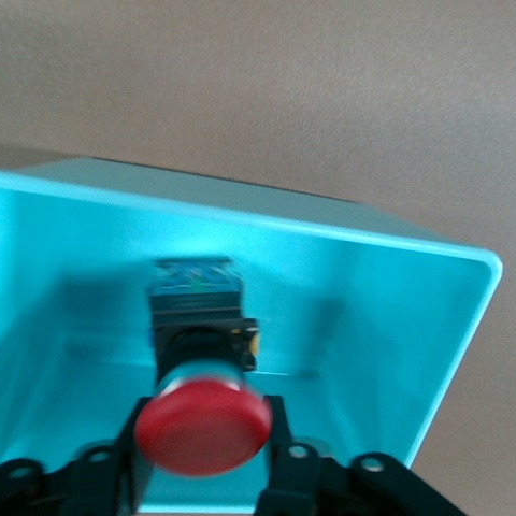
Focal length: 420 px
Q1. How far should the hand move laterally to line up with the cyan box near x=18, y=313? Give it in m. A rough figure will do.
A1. left: 0.06 metres

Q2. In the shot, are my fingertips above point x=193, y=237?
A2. no

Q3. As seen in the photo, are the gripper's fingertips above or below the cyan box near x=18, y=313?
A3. below

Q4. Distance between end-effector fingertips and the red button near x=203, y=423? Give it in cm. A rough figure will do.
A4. 5 centimetres

